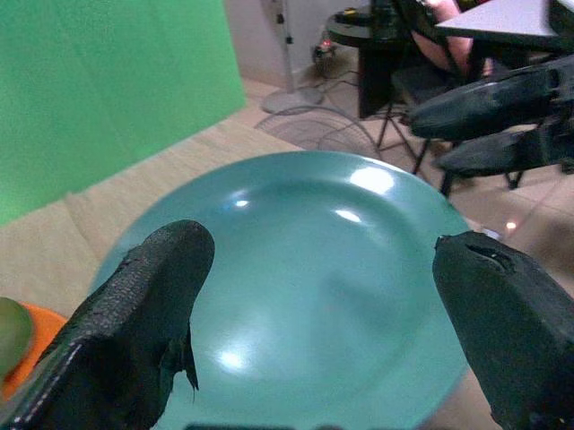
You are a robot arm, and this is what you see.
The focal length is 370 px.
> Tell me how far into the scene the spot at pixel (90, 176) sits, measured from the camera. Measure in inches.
It's 14.9 inches away.
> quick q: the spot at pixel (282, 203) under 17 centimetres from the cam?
No.
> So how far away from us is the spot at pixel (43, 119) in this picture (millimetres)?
About 331 millimetres.
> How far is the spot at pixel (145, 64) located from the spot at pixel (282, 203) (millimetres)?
About 223 millimetres apart.
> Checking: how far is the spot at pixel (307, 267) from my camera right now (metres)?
The camera is 0.239 metres from the spot at pixel (307, 267).
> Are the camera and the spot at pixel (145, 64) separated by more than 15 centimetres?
Yes.
